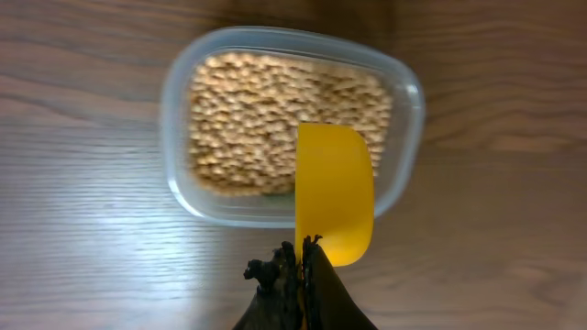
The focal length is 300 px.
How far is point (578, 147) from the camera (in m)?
0.350
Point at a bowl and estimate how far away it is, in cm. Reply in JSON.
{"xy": [258, 211], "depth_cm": 20.0}
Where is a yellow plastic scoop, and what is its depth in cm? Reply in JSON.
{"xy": [335, 204], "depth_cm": 11.3}
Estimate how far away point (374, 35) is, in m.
0.243
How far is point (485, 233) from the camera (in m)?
0.361
